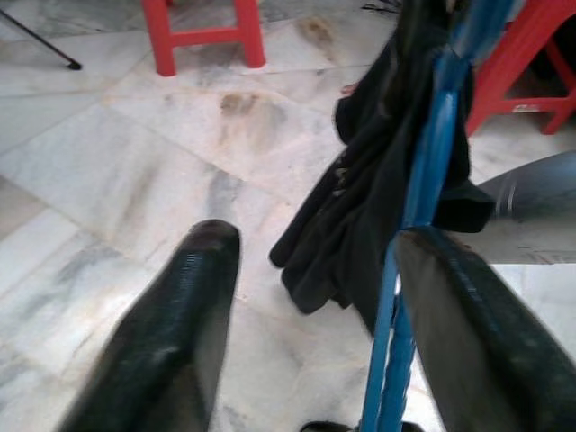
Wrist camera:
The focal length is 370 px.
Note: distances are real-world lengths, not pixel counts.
What's the length of the vector from the spot at pixel x=416, y=170 to the spot at pixel x=225, y=58? Answer in a sentence.
=> They're about 44.5 in apart.
Measure how far the spot at pixel x=292, y=146 and the spot at pixel x=439, y=129 are from each other. Tell me briefly.
=> 35.1 in or so.
Estimate the real-world distance between the spot at pixel x=558, y=103 and the spot at pixel x=37, y=184. Tell me briefly.
=> approx 54.1 in
Looking at this photo, would you say the spot at pixel x=37, y=184 is nearer to the camera than the spot at pixel x=439, y=129? Yes or no?
=> no
Of the spot at pixel x=225, y=58 and the spot at pixel x=558, y=103, which sits deeper in the scene? Tell me briefly.
=> Probably the spot at pixel x=225, y=58.
